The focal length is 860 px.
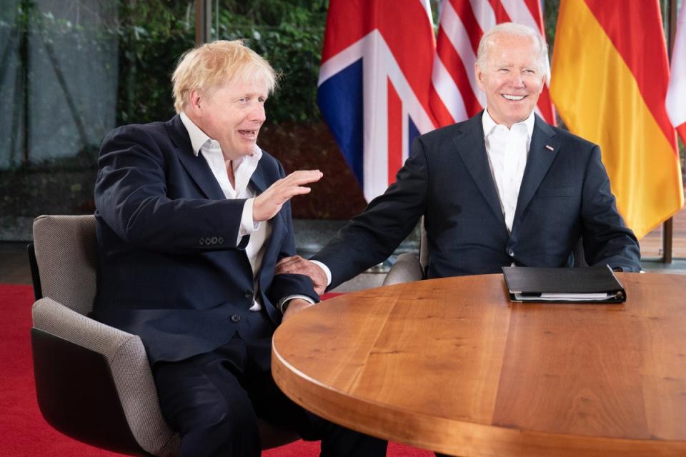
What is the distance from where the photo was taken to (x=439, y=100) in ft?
15.5

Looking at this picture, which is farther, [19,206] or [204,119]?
[19,206]

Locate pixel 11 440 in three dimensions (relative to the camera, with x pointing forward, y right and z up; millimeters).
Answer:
(2729, -1048, -671)

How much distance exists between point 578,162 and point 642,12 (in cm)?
241

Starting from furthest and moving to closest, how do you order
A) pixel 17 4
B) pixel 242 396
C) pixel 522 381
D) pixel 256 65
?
pixel 17 4 > pixel 256 65 > pixel 242 396 > pixel 522 381

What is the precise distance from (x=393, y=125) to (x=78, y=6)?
301 cm

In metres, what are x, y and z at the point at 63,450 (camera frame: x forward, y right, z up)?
(2.69, -0.87, -0.69)

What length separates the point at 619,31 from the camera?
4.61m

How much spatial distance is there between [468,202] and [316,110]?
3.88 m

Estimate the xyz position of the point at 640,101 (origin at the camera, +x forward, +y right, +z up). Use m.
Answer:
(4.67, 1.61, 0.69)

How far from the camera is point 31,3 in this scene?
21.2 ft

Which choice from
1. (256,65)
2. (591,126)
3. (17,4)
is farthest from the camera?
(17,4)

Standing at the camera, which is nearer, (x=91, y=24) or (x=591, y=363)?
(x=591, y=363)

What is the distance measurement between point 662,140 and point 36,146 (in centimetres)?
455

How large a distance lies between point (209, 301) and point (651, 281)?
1001 mm

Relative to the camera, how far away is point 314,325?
1.53 metres

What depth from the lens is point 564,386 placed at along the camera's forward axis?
1190 millimetres

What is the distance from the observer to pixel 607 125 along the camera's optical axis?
4691 mm

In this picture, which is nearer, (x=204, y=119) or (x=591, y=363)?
(x=591, y=363)

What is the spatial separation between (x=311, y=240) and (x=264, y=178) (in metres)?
4.26

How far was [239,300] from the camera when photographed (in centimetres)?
200

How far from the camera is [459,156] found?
8.48ft

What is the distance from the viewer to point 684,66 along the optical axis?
468cm
